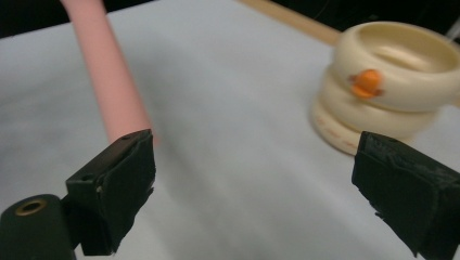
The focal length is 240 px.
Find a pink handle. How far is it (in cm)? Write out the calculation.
Location: (125, 116)
Endpoints: (88, 70), (123, 58)
Apparent span = √((123 - 88)² + (70 - 58)²) = 37 px
Physical span ≈ 2.3 cm
Distance = focal length · physical span / apparent span = 240 · 2.3 / 37 = 14.9 cm
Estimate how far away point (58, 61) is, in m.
0.320
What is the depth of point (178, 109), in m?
0.269
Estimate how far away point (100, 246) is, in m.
0.065
